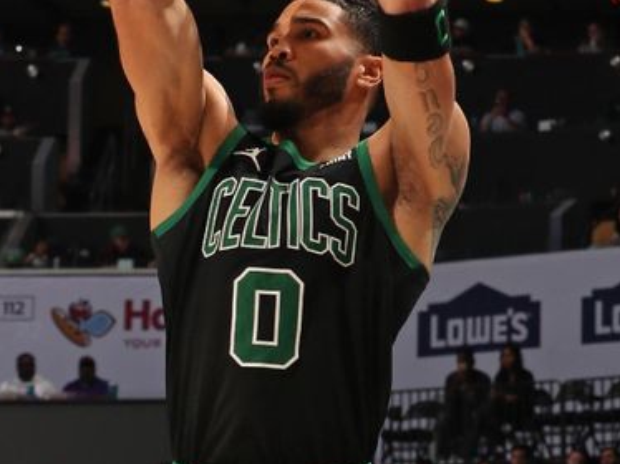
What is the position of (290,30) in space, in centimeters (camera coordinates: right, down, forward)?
(-5, -48, 577)

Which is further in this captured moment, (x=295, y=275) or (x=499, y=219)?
(x=499, y=219)

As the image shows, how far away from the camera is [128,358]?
94.0 ft

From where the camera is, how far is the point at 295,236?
217 inches

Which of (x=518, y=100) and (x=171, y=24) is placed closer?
(x=171, y=24)

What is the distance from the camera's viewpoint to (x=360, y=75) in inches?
230

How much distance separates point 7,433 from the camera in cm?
2725

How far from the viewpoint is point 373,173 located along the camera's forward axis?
5.65 meters

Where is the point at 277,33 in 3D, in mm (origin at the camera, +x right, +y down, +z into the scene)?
(-77, -474, 5805)

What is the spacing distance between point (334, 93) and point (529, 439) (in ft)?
63.9

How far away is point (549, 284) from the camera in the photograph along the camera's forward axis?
26861 millimetres

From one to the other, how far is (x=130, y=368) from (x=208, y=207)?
23166 mm

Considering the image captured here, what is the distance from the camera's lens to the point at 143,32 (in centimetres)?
559

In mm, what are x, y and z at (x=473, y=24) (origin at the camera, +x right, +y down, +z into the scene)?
(2490, -3173, 37037)

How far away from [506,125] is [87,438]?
705 cm

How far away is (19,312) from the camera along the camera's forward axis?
28.8 meters

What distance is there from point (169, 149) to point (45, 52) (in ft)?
105

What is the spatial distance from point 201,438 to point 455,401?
19.6 m

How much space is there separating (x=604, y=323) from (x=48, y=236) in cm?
783

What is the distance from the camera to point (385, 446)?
85.5 ft

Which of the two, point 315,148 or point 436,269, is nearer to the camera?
point 315,148
